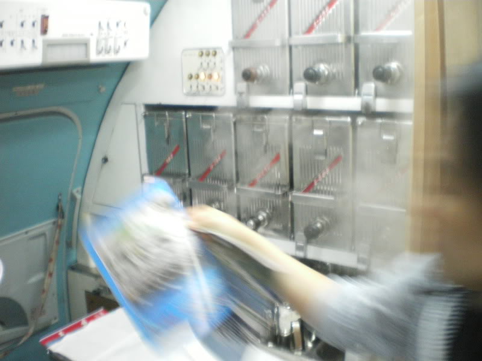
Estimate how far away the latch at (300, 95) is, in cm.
139.6
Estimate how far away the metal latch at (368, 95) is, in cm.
129.4
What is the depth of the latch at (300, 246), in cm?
151.6
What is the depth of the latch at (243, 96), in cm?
149.3
